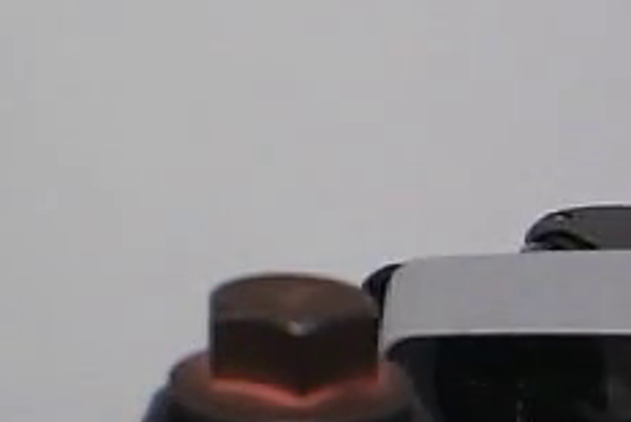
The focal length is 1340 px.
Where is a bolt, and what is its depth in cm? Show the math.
Location: (295, 338)
Edge pixels: (208, 333), (376, 333)
Span in pixels = 376 − 208 = 168 px
Actual span ≈ 1.3 cm
Distance = focal length × actual span ÷ span in pixels = 1340 × 1.3 ÷ 168 = 10.4 cm
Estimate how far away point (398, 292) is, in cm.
20.2
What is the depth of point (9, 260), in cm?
81.8
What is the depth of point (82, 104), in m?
0.777
